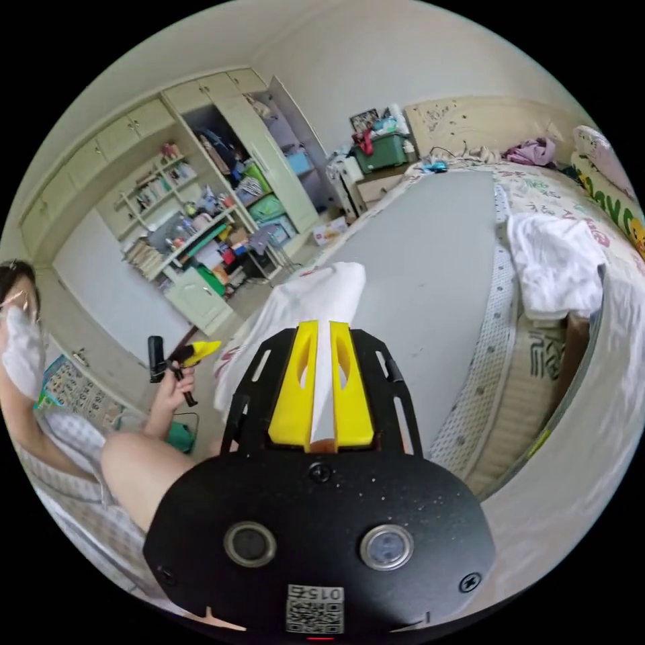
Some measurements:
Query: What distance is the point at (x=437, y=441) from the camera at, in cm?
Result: 15.5
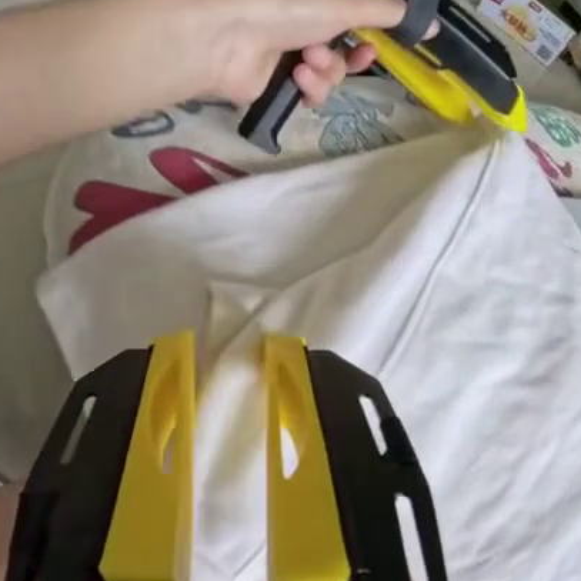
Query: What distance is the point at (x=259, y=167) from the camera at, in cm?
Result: 25.9
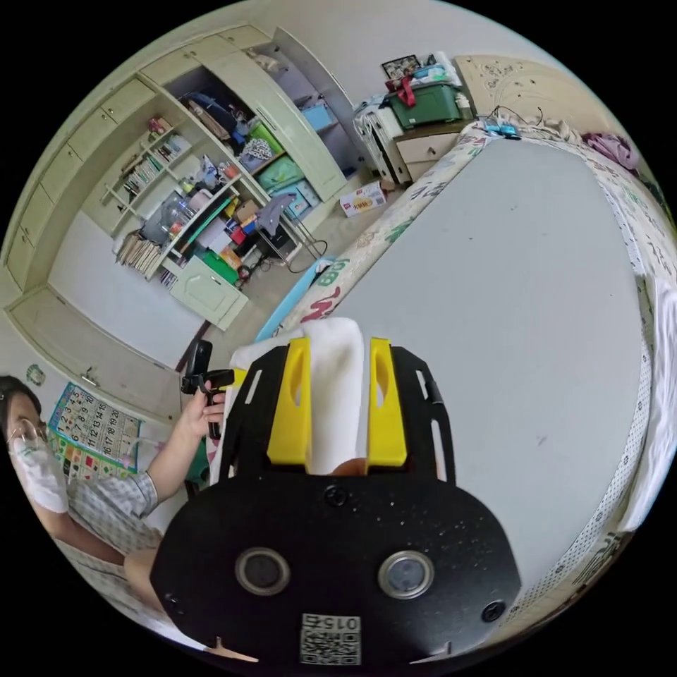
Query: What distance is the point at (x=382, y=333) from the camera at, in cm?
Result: 23.7
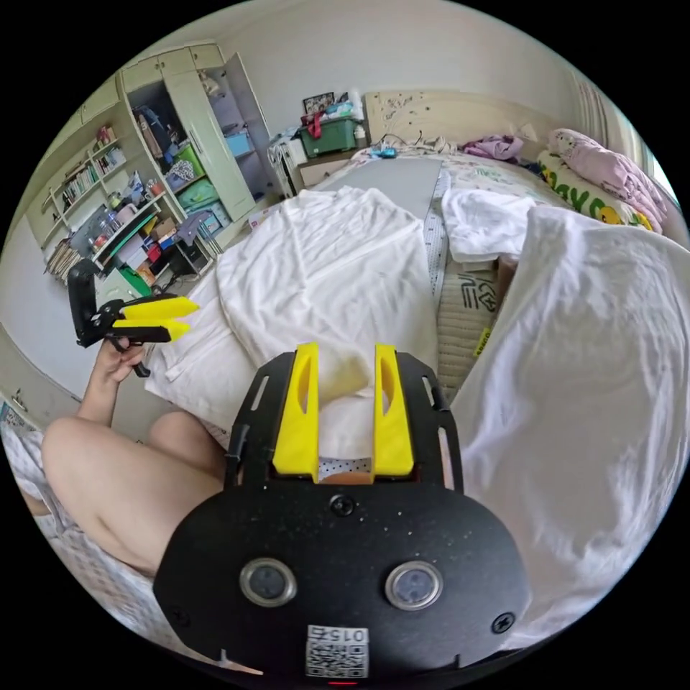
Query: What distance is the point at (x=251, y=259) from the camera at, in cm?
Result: 38.2
